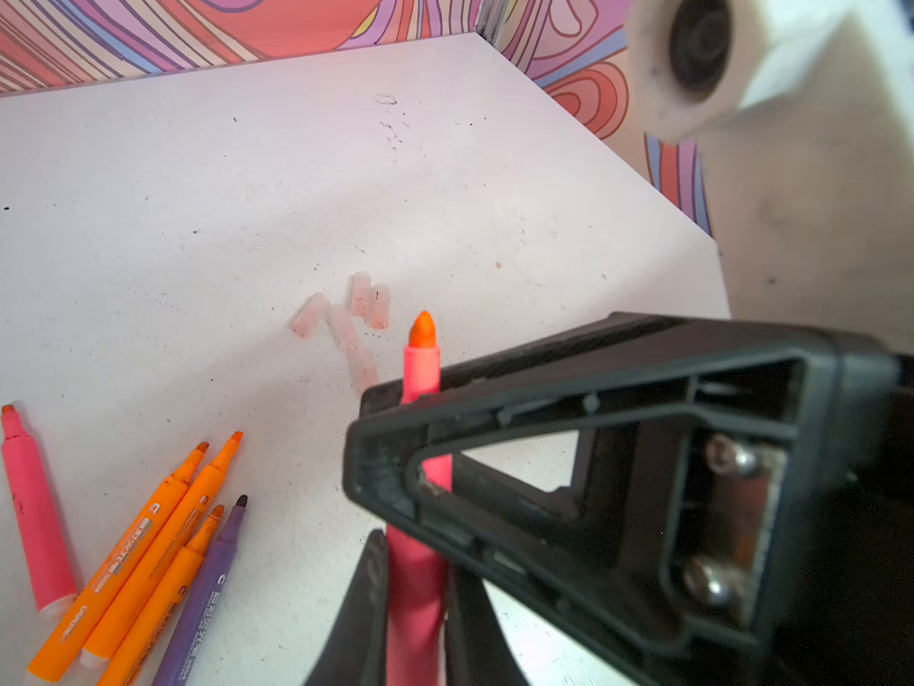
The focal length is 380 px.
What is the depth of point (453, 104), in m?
0.53
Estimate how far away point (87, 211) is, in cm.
32.6
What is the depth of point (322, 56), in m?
0.52
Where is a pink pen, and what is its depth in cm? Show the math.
Pixel: (33, 501)
Opposite edges: (13, 406), (60, 616)
Size in the image = sqrt((60 - 13)**2 + (616 - 406)**2) = 215 px
True size ~ 12.1 cm
Depth = focal length * true size / size in the image = 380 * 12.1 / 215 = 21.4 cm
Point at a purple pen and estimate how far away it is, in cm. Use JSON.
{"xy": [181, 651], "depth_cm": 19.8}
